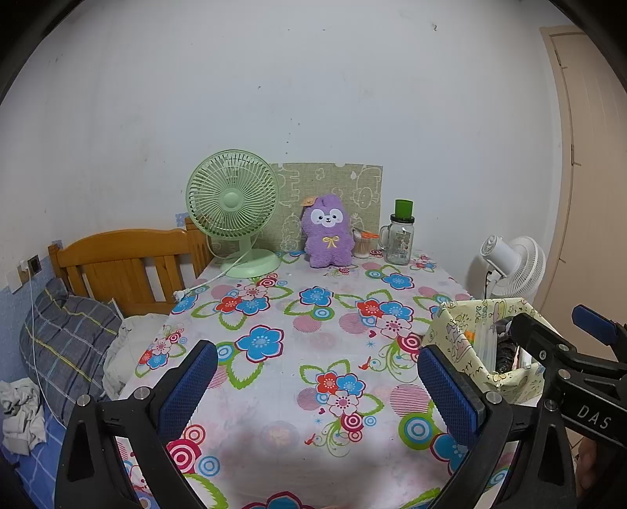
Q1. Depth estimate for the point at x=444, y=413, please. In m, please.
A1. ~0.075m.

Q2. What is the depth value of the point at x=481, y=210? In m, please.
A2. ~0.779m.

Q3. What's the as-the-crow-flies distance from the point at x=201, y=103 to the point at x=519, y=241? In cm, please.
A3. ~123.9cm.

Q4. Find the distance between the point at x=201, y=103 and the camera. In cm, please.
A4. ~55.3cm.

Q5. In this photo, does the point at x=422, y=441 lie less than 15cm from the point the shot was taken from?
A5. Nope.

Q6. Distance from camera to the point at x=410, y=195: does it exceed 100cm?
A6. Nope.

